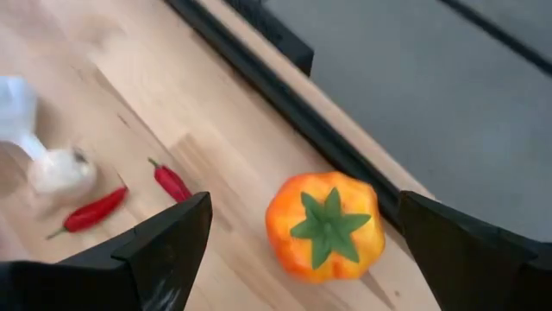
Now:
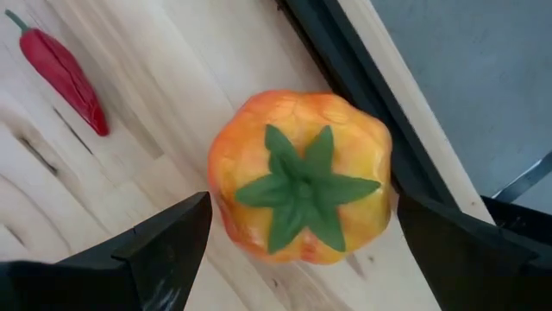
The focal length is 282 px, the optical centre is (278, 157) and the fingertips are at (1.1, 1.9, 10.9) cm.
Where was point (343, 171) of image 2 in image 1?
[348, 211]
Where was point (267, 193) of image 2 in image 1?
[307, 231]
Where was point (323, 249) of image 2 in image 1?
[346, 263]
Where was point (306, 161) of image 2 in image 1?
[326, 209]
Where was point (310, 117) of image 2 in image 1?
[325, 185]
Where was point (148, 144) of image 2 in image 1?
[223, 224]
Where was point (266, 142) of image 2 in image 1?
[301, 202]
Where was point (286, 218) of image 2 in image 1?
[320, 245]
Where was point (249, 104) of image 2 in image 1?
[288, 183]
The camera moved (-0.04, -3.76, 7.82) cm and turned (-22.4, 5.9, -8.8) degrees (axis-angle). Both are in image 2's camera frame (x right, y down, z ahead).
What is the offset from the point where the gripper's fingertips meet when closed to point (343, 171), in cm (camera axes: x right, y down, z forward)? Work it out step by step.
In image 1: (348, 211)
Lens distortion: small
Without the rotation = (348, 211) rotated by (22.4, -5.9, 8.8) degrees = (317, 107)
Parallax in y = 107 - 171 = -64 px
Pixels from centre = 107 - 157 = -50 px
Depth = (focal length * move down - pixels from centre * move ahead) / parallax = (282 * (-3.76) - (-50) * 7.82) / (-64) = (-1060.32 - (-391)) / (-64) = -669.32 / (-64) = 10.5 cm
Right of the camera = (x - centre x) * depth / focal length = (343 - 278) * 10.5 / 282 = 2.4 cm
Down from the camera = (y - centre y) * depth / focal length = (171 - 157) * 10.5 / 282 = 0.5 cm
From the fingertips = (right, down, depth) - fingertips = (2.4, 0.5, 10.5) - (1.1, 1.9, 10.9) = (1.3, -1.4, -0.4) cm
Between the fingers? maybe
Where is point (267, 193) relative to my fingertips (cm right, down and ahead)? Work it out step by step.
In image 1: (307, 231)
Lens distortion: small
Without the rotation = (307, 231) rotated by (22.4, -5.9, 8.8) degrees = (274, 120)
Parallax in y = 120 - 193 = -73 px
Pixels from centre = 120 - 157 = -37 px
Depth = (focal length * move down - pixels from centre * move ahead) / parallax = (282 * (-3.76) - (-37) * 7.82) / (-73) = (-1060.32 - (-289.34)) / (-73) = -770.98 / (-73) = 10.6 cm
Right of the camera = (x - centre x) * depth / focal length = (267 - 278) * 10.6 / 282 = -0.4 cm
Down from the camera = (y - centre y) * depth / focal length = (193 - 157) * 10.6 / 282 = 1.4 cm
From the fingertips = (right, down, depth) - fingertips = (-0.4, 1.4, 10.6) - (1.1, 1.9, 10.9) = (-1.5, -0.5, -0.3) cm
Between the fingers? yes
